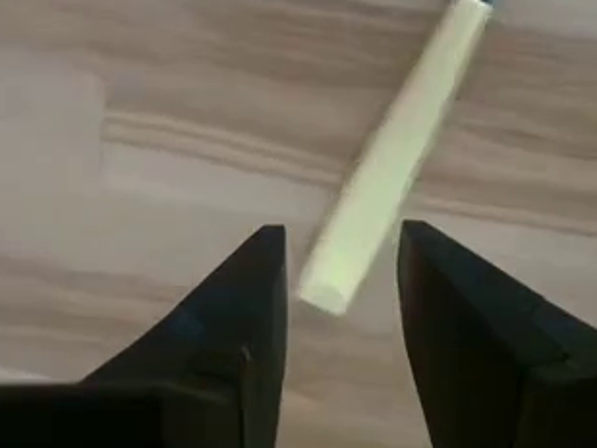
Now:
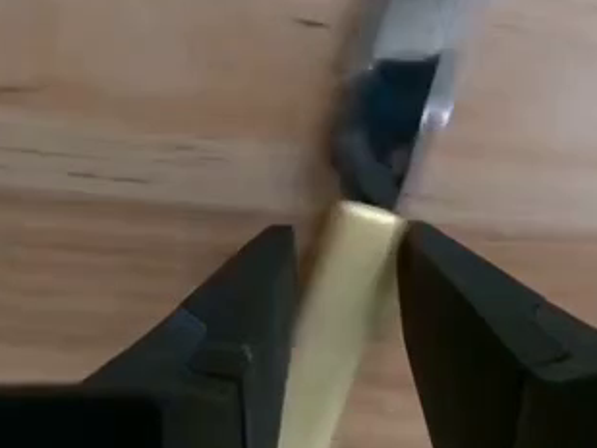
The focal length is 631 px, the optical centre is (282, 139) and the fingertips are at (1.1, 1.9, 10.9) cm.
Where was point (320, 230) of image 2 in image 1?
[433, 19]
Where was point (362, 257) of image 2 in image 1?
[460, 32]
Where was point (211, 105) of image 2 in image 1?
out of view
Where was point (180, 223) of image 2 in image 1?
[346, 10]
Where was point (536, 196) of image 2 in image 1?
[577, 10]
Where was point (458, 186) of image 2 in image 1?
out of view
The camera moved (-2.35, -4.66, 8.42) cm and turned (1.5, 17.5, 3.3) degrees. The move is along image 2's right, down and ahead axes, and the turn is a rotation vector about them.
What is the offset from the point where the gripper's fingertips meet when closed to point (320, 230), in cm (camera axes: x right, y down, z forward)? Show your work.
Same point in image 1: (433, 19)
Lens distortion: small
Without the rotation = (433, 19) rotated by (-1.5, -17.5, -3.3) degrees = (231, 36)
Disparity in y = 36 - 230 = -194 px
Pixels from centre = 36 - 139 = -103 px
Depth = (focal length · move down - pixels from centre · move ahead) / disparity = (631 · (-4.66) - (-103) · 8.42) / (-194) = (-2940.46 - (-867.26)) / (-194) = -2073.2 / (-194) = 10.7 cm
Right of the camera = (x - centre x) · depth / focal length = (320 - 282) · 10.7 / 631 = 0.6 cm
Down from the camera = (y - centre y) · depth / focal length = (230 - 139) · 10.7 / 631 = 1.5 cm
From the fingertips = (right, down, depth) - fingertips = (0.6, 1.5, 10.7) - (1.1, 1.9, 10.9) = (-0.5, -0.4, -0.2) cm
Between the fingers? yes
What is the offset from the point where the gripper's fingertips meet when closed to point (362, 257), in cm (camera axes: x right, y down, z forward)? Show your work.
Same point in image 1: (460, 32)
Lens distortion: small
Without the rotation = (460, 32) rotated by (-1.5, -17.5, -3.3) degrees = (257, 48)
Disparity in y = 48 - 257 = -209 px
Pixels from centre = 48 - 139 = -91 px
Depth = (focal length · move down - pixels from centre · move ahead) / disparity = (631 · (-4.66) - (-91) · 8.42) / (-209) = (-2940.46 - (-766.22)) / (-209) = -2174.24 / (-209) = 10.4 cm
Right of the camera = (x - centre x) · depth / focal length = (362 - 282) · 10.4 / 631 = 1.3 cm
Down from the camera = (y - centre y) · depth / focal length = (257 - 139) · 10.4 / 631 = 1.9 cm
From the fingertips = (right, down, depth) - fingertips = (1.3, 1.9, 10.4) - (1.1, 1.9, 10.9) = (0.2, 0.0, -0.5) cm
Between the fingers? yes
